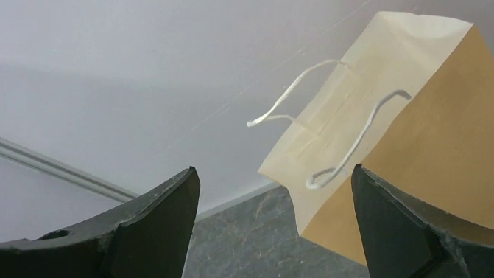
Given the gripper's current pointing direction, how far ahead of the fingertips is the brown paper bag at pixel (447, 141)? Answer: Still 0.091 metres.
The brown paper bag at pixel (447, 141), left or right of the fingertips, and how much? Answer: 0.150 metres right.
